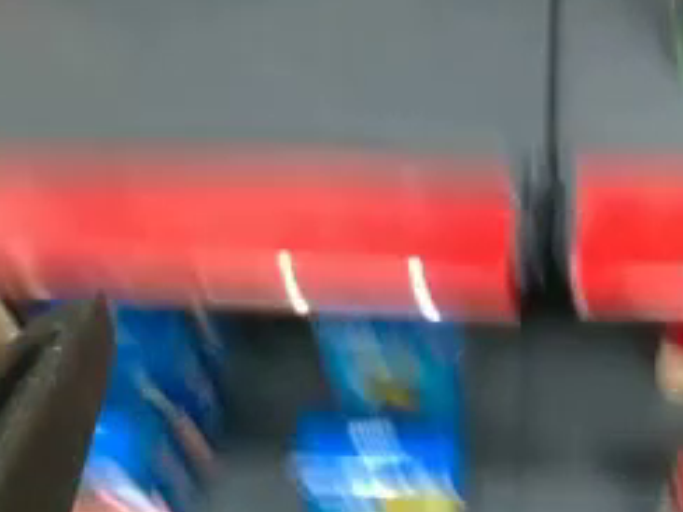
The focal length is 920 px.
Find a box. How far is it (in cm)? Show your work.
Position in the image: (382, 479)
Endpoints: (303, 494), (460, 502)
Size in the image = √((460 − 303)² + (502 − 494)²) = 157 px
True size ≈ 10.0 cm
Distance = focal length × true size ÷ size in the image = 920 × 10.0 ÷ 157 = 58.6 cm
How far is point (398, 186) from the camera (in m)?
0.297
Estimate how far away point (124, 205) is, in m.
0.312
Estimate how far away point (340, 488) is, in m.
0.576
